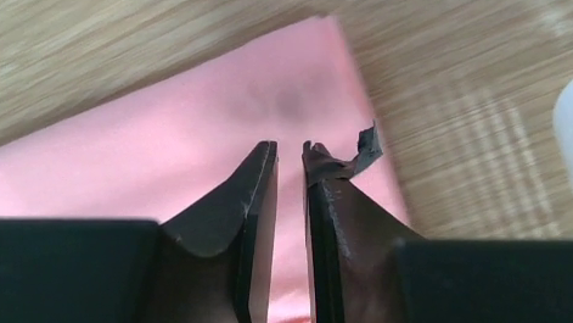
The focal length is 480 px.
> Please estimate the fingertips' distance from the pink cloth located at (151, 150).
The distance from the fingertips to the pink cloth is 58 mm.
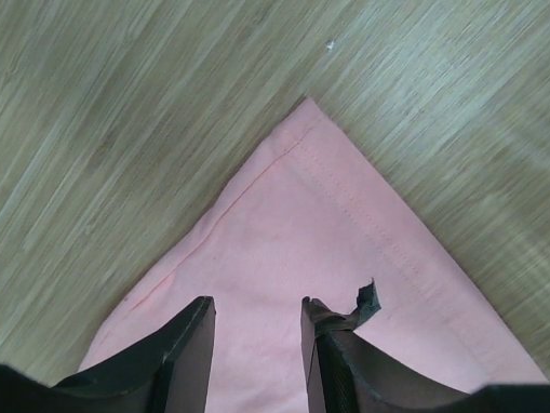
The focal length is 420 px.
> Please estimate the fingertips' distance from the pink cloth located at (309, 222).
The distance from the fingertips to the pink cloth is 82 mm.
